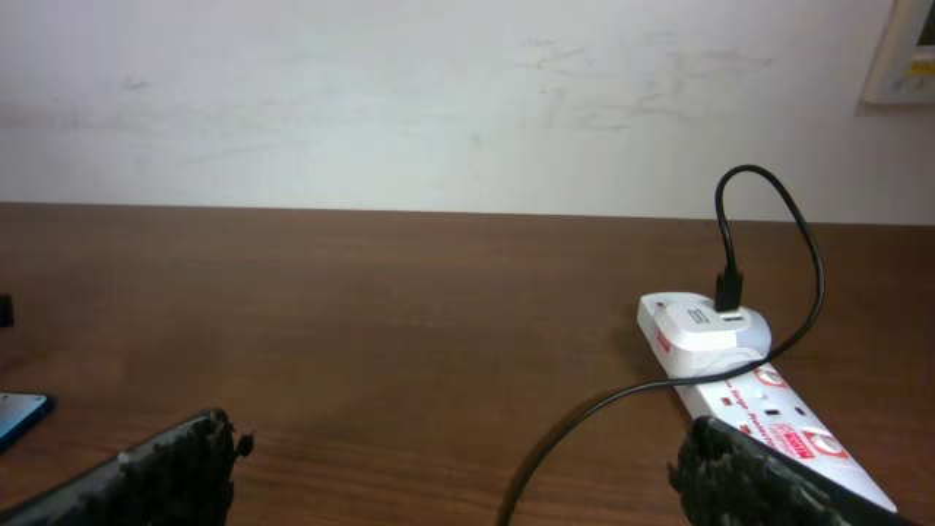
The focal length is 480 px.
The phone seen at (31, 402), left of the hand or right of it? Left, I think.
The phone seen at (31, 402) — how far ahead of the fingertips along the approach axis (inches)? It's 7.6 in.
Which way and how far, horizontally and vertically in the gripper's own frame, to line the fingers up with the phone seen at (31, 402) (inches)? Move the gripper 12.4 in left and 6.5 in down.
